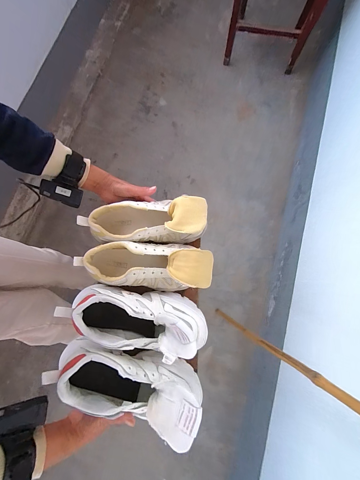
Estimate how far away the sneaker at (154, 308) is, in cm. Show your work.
Edges: (56, 307), (204, 345)
Actual size parallel to the image plane ≈ 25.9 cm
Size in pixels = √((204 - 56)² + (345 - 307)²) = 153 px
Focal length ≈ 220 px
Depth = focal length · actual size / size in pixels = 220 · 25.9 / 153 = 37.2 cm
